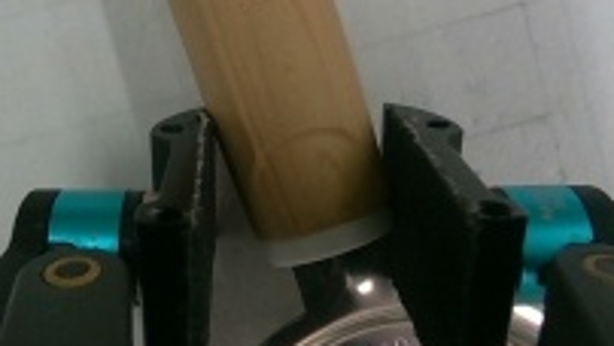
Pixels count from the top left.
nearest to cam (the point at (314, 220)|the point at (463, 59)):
point at (314, 220)
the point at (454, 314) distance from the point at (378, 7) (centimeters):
5.5
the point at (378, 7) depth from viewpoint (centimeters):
10.8
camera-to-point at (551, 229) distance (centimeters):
7.6
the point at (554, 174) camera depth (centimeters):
11.6
